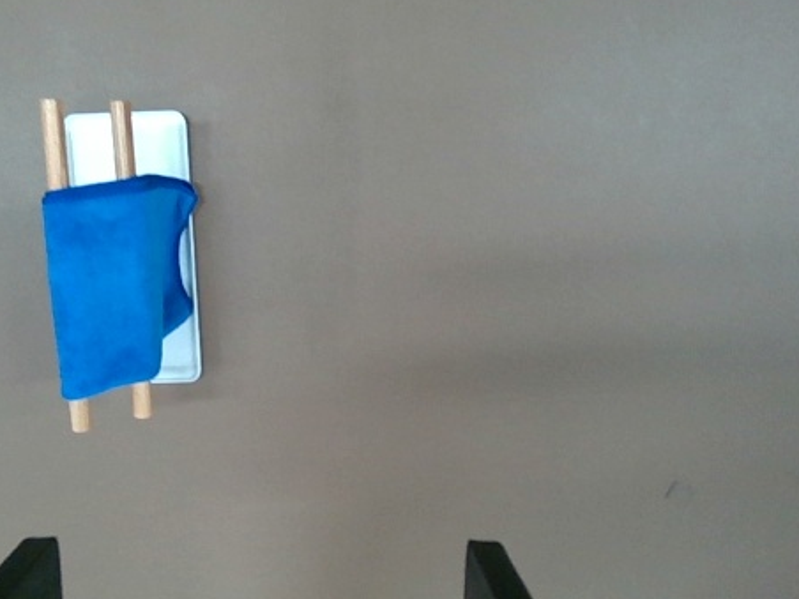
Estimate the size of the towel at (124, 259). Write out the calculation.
Actual size ≈ 15.2 cm
Edge pixels: (117, 181), (136, 382)
Size in the image = √((136 − 117)² + (382 − 181)²) = 202 px
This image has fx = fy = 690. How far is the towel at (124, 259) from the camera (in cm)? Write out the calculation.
Distance from the camera = focal length × actual size / size in the image = 690 × 15.2 / 202 = 51.9 cm
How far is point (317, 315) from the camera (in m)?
0.629
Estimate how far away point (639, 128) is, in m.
0.597
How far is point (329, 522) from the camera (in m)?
0.665
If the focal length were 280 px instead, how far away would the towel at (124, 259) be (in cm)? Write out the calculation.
Distance from the camera = focal length × actual size / size in the image = 280 × 15.2 / 202 = 21.1 cm
